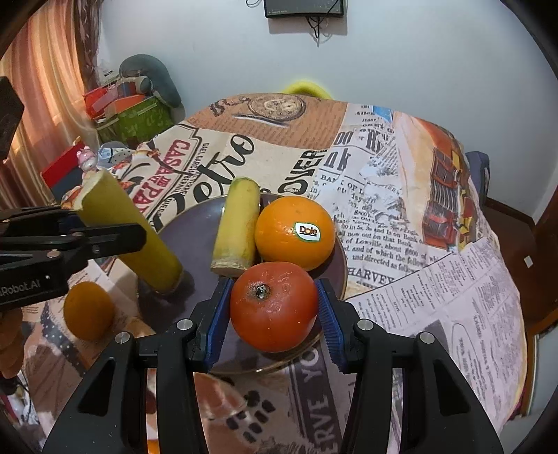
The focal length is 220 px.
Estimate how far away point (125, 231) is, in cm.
10.7
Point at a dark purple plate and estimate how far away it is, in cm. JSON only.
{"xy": [190, 234], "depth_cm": 22.3}
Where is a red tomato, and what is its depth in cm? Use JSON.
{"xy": [274, 298], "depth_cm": 9.4}
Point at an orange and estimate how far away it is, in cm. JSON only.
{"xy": [295, 231], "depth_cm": 15.6}
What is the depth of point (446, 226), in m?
0.21
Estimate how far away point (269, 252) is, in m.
0.17
